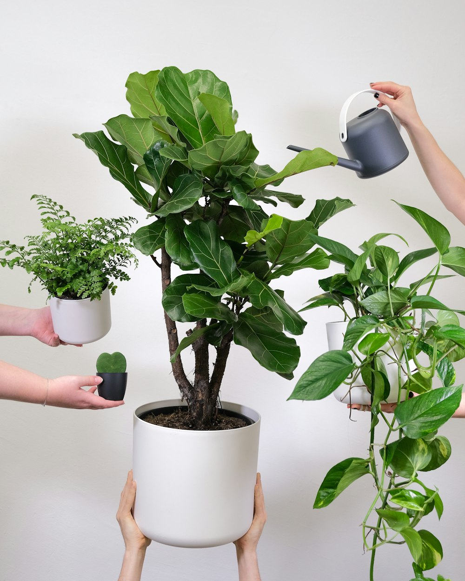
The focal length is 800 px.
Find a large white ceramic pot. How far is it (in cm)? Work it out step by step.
Location: (194, 479)
Edge pixels: (180, 400), (189, 546)
Size in the image = √((189 - 180)² + (546 - 400)²) = 146 px
Actual size ≈ 33.4 cm
Distance from the camera = focal length × actual size / size in the image = 800 × 33.4 / 146 = 183.0 cm
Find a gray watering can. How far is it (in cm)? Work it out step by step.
Location: (369, 141)
Edge pixels: (339, 123), (406, 158)
Size in the image = √((406 - 339)² + (158 - 123)²) = 76 px
Actual size ≈ 19.8 cm
Distance from the camera = focal length × actual size / size in the image = 800 × 19.8 / 76 = 208.4 cm
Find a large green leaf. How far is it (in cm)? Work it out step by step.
Location: (300, 165)
Edge pixels: (255, 183), (331, 153)
Size in the image = √((331 - 255)² + (183 - 153)²) = 82 px
Actual size ≈ 17.1 cm
Distance from the camera = focal length × actual size / size in the image = 800 × 17.1 / 82 = 166.8 cm
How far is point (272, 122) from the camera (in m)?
2.645
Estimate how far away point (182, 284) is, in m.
1.814
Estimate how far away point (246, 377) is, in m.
2.720
